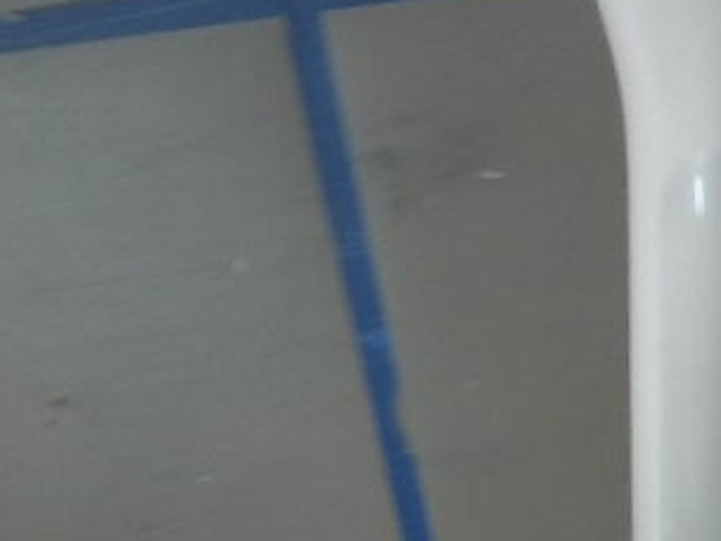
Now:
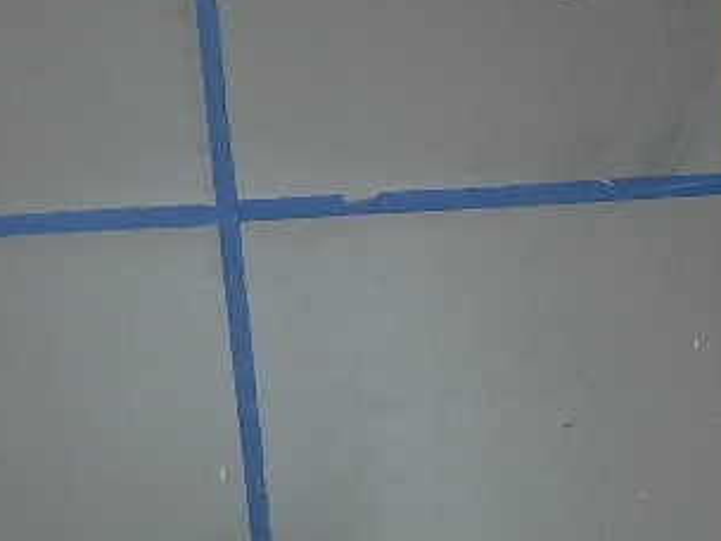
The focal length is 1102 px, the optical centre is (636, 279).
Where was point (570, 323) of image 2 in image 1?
[11, 257]
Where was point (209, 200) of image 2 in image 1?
out of view
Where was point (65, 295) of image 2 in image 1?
out of view
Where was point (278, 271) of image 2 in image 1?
out of view
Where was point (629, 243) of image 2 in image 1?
[79, 118]
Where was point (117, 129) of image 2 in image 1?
out of view
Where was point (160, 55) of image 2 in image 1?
out of view
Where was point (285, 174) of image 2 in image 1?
out of view
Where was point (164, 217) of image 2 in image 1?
out of view
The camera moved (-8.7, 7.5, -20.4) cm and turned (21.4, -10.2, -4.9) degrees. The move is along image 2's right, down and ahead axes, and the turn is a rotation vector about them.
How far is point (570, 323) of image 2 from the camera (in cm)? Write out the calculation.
Same point in image 1: (11, 257)
Lens distortion: small
Without the rotation = (11, 257) rotated by (-21.4, 10.2, 4.9) degrees = (211, 625)
Disparity in x = 211 − 570 = -359 px
Pixels from centre = 211 − 636 = -425 px
Depth = (focal length × move right − pixels from centre × move ahead) / disparity = (1102 × (-8.7) − (-425) × (-20.4)) / (-359) = (-9587.4 − 8670) / (-359) = -18257.4 / (-359) = 50.9 cm
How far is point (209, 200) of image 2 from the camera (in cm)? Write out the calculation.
Same point in image 1: out of view, so can't triangulate
Depth by eye ≈ 50.5 cm
